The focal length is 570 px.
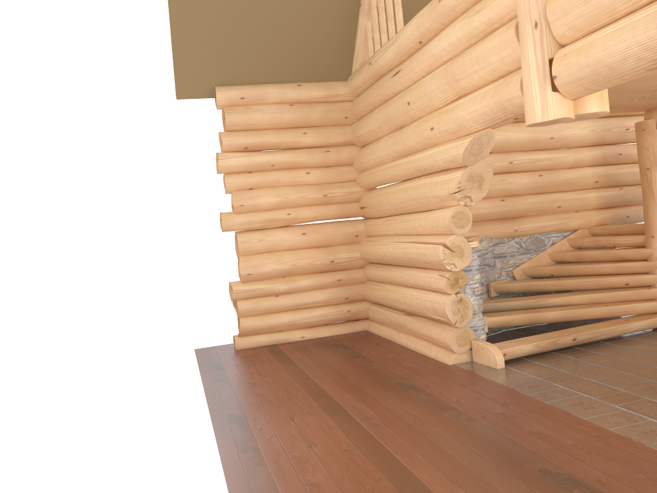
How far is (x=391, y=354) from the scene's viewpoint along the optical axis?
808cm

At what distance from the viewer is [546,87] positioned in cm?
487

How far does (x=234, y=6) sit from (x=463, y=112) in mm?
4362

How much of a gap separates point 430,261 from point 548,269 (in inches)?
94.9

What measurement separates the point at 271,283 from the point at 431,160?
378 centimetres

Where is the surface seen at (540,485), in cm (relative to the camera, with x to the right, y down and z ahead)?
(143, 161, 383)

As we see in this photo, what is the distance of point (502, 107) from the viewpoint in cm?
558

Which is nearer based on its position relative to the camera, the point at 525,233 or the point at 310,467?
the point at 310,467

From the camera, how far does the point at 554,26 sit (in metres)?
4.75

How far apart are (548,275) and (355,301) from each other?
326cm

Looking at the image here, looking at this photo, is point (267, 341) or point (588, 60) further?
point (267, 341)

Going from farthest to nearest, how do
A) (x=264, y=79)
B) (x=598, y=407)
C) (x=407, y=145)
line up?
(x=264, y=79)
(x=407, y=145)
(x=598, y=407)

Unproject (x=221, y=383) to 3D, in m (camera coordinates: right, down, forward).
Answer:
(-1.40, 1.79, 7.42)

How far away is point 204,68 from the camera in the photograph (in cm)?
914

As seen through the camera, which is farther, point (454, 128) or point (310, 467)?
point (454, 128)

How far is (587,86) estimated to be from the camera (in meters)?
4.57

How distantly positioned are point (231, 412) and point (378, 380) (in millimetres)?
1774

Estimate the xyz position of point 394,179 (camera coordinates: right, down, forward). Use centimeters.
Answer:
(99, -101, 857)

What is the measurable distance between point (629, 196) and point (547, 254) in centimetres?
174

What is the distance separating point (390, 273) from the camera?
29.1ft

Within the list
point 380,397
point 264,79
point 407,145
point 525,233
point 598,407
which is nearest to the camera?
point 598,407

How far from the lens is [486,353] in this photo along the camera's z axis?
6914 millimetres

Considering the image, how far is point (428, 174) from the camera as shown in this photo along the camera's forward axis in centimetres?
770
